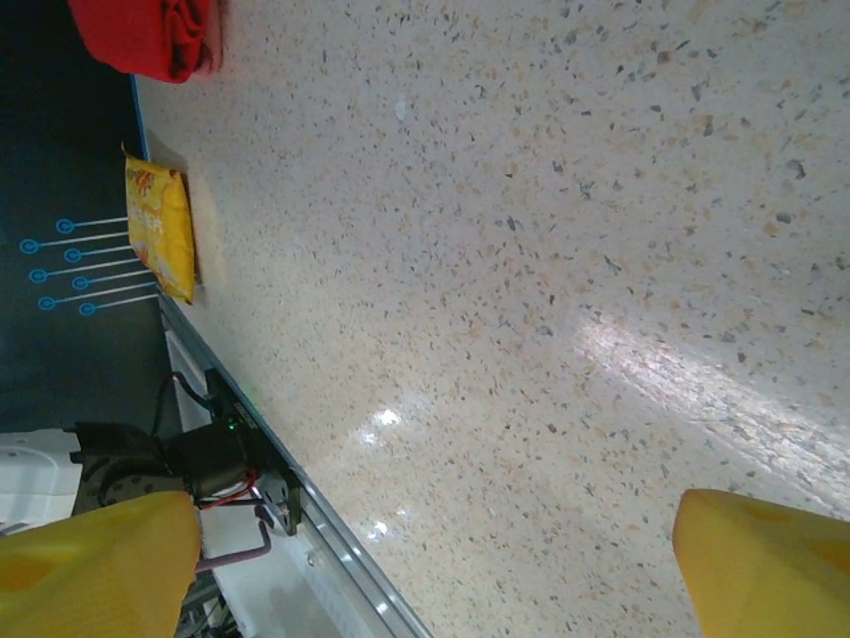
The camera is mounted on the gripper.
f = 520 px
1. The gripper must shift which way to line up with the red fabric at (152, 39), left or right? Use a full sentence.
Relative to my fingers, the red fabric at (152, 39) is on my left.
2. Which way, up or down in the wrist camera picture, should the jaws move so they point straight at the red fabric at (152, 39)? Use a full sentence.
In the wrist camera frame, the gripper points at the red fabric at (152, 39) by going up.
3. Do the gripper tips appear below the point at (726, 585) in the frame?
No.
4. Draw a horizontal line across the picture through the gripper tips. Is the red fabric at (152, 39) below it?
No.
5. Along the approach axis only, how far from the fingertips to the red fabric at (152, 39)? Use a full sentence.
Along where the gripper points, the separation between its tips and the red fabric at (152, 39) is 278 mm.
